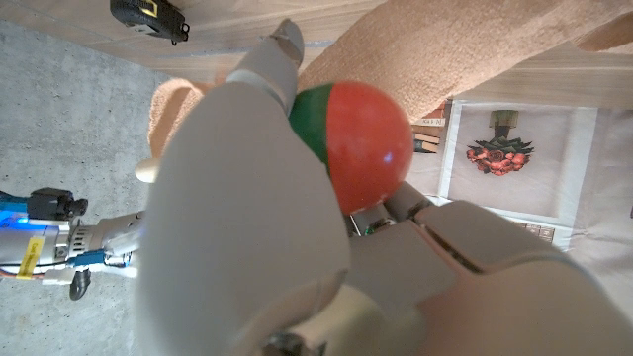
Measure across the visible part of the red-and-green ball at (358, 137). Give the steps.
Actual span ≈ 5.3 cm
Endpoints: (326, 84), (392, 193)
Span in the image = sqrt((392 - 326)^2 + (193 - 84)^2) = 127 px
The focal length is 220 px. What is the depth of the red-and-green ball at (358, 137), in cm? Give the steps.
Distance = focal length * actual span / span in the image = 220 * 5.3 / 127 = 9.2 cm
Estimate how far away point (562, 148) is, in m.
0.376
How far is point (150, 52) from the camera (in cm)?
53.6
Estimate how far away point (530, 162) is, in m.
0.398
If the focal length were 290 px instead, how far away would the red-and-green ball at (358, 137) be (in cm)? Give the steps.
Distance = focal length * actual span / span in the image = 290 * 5.3 / 127 = 12.1 cm
